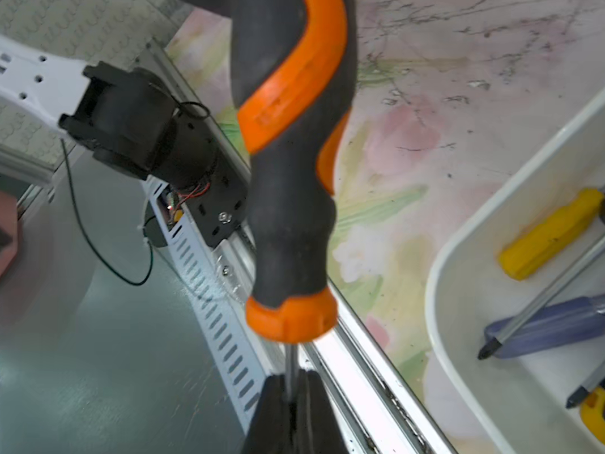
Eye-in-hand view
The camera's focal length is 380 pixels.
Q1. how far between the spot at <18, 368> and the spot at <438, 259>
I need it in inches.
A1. 23.0 in

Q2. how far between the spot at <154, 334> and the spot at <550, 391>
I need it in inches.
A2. 13.7 in

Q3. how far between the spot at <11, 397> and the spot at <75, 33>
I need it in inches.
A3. 19.3 in

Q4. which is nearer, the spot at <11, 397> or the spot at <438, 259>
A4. the spot at <438, 259>

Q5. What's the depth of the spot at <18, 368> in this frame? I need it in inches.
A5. 21.0 in

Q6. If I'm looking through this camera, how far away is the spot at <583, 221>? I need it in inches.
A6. 9.2 in

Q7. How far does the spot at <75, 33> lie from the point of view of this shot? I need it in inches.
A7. 21.5 in

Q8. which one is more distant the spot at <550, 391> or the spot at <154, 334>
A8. the spot at <154, 334>

